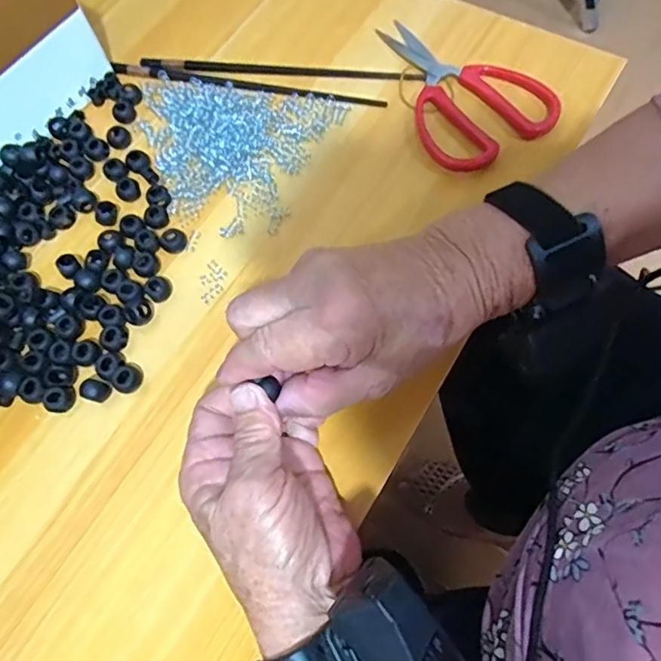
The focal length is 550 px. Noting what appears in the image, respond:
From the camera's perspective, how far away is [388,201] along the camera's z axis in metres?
0.401

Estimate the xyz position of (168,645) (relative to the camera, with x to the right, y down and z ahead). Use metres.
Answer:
(-0.089, 0.174, 0.301)

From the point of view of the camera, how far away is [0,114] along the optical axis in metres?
0.405

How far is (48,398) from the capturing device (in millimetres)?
343

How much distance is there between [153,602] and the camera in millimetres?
310

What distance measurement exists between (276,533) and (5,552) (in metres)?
0.189

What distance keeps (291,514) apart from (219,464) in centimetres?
5.0

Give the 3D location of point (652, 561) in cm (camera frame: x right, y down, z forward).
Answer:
(15.6, 11.2, 26.4)

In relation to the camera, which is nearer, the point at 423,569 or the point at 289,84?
the point at 289,84

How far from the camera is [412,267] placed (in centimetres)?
26.6

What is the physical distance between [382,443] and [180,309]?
0.165m

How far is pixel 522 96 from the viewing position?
42.1 cm

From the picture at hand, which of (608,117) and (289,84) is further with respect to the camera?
(608,117)

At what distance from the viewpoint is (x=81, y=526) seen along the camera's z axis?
0.328 meters

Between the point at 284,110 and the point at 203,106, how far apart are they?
0.064 metres

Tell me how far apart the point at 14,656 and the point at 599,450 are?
38.4 cm

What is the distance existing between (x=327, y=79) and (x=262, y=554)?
0.367 metres

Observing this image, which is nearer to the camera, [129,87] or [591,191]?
[591,191]

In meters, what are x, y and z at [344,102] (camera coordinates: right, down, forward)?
(0.011, -0.180, 0.431)

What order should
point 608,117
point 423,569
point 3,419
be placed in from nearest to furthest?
point 3,419 → point 423,569 → point 608,117

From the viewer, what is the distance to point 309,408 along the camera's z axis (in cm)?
27.7

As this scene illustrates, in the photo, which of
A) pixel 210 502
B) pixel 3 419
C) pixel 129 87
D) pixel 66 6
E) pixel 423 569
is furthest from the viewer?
pixel 423 569

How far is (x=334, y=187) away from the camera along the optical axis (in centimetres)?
40.8
